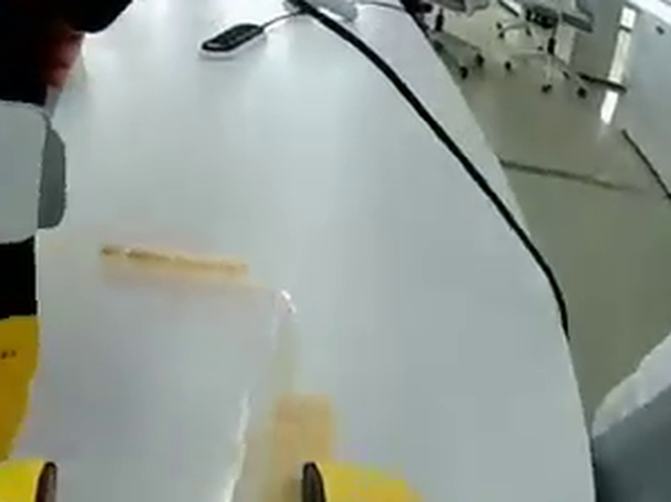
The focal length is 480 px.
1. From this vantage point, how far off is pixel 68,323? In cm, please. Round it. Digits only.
24
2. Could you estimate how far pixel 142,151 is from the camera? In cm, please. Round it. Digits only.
37
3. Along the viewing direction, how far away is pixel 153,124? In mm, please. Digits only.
410
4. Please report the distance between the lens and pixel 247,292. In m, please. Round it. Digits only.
0.27
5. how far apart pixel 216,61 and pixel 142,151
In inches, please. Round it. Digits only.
9
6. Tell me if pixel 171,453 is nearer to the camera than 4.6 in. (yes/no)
no
